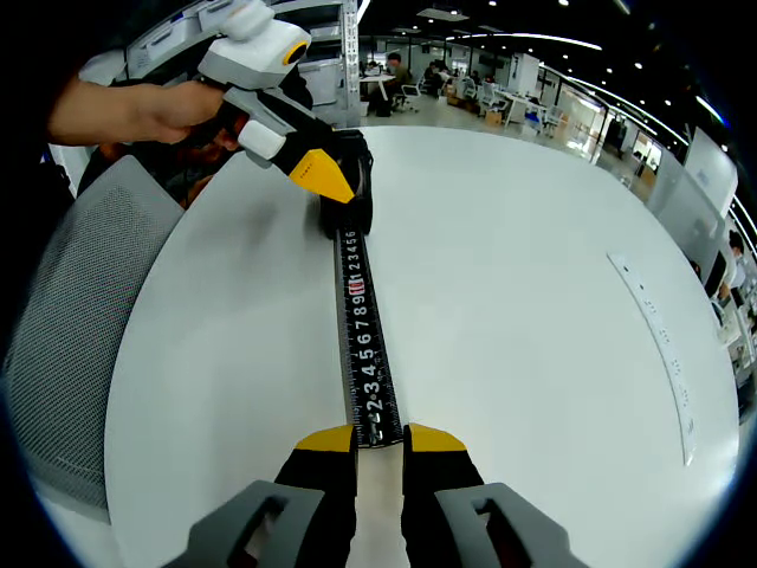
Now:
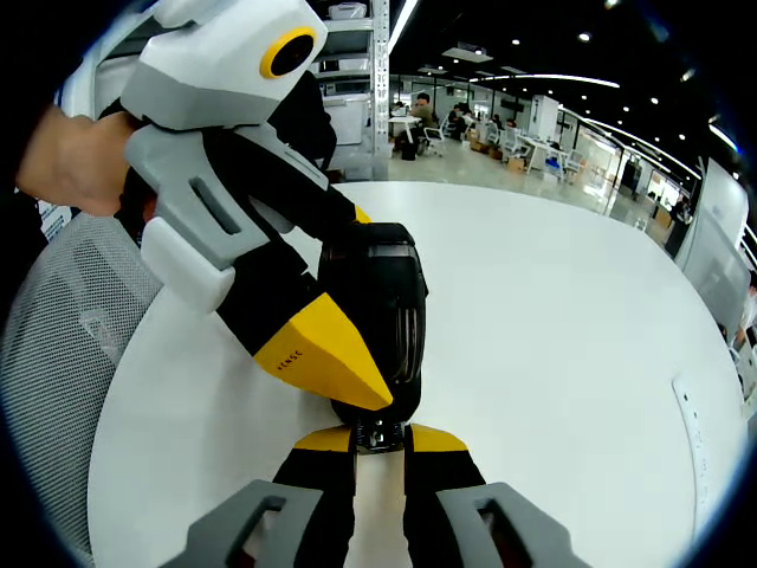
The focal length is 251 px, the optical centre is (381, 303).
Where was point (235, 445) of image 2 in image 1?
[256, 265]
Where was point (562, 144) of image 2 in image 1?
[542, 100]
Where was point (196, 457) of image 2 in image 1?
[225, 282]
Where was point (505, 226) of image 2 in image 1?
[451, 149]
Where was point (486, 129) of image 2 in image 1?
[463, 85]
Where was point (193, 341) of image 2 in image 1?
[220, 227]
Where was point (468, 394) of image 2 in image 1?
[407, 224]
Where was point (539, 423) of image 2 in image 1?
[462, 242]
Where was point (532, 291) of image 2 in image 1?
[463, 182]
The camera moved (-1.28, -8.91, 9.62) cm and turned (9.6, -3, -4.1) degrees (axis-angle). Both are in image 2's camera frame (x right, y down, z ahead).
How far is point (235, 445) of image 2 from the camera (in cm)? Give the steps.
Match in image 1: (256, 265)
Lens distortion: too large to triangulate
Estimated depth ≈ 11.1 cm
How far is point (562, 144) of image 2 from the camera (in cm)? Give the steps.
Match in image 1: (542, 100)
Lens distortion: too large to triangulate
Estimated depth ≈ 322.6 cm
